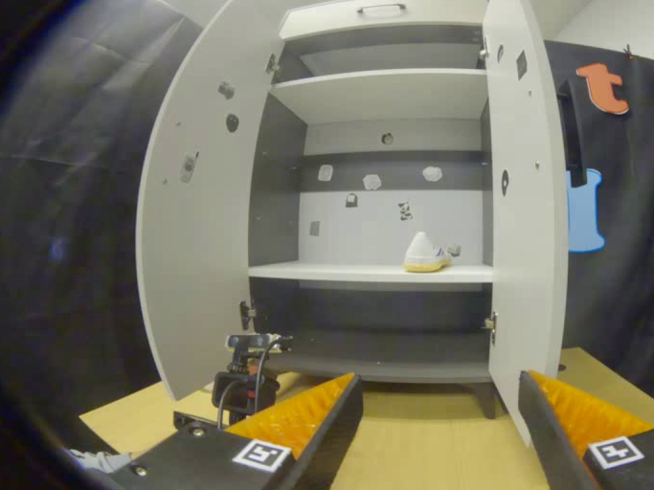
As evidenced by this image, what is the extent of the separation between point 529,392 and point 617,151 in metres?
1.07

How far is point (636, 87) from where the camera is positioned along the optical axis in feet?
1.79

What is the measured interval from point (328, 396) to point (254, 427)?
0.139 feet

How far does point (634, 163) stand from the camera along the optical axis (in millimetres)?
596

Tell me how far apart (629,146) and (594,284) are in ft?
1.91

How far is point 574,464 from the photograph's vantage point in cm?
4.4

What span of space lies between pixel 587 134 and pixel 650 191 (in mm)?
324

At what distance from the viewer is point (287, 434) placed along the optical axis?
9.3cm

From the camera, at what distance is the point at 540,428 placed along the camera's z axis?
0.264 feet

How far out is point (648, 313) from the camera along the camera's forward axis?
589mm

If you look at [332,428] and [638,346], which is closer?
[332,428]

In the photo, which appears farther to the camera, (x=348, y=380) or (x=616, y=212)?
(x=616, y=212)

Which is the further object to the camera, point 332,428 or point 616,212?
point 616,212

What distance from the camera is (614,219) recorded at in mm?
646

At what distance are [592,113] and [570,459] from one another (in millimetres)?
1153

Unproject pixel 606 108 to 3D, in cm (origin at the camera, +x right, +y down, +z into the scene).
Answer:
(88.8, -57.3, 62.1)

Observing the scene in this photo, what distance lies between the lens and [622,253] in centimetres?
63.4

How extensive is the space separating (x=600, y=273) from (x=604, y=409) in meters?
0.96

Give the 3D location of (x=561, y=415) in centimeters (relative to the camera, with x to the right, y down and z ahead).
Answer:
(8.0, 7.6, 7.3)

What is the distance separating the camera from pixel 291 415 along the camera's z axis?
0.354 ft

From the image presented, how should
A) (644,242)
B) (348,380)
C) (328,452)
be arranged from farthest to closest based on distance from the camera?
(644,242) → (348,380) → (328,452)

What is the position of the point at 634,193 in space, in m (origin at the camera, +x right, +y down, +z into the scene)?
(0.962, -0.211, 0.604)

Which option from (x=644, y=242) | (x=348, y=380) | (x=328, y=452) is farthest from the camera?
(x=644, y=242)
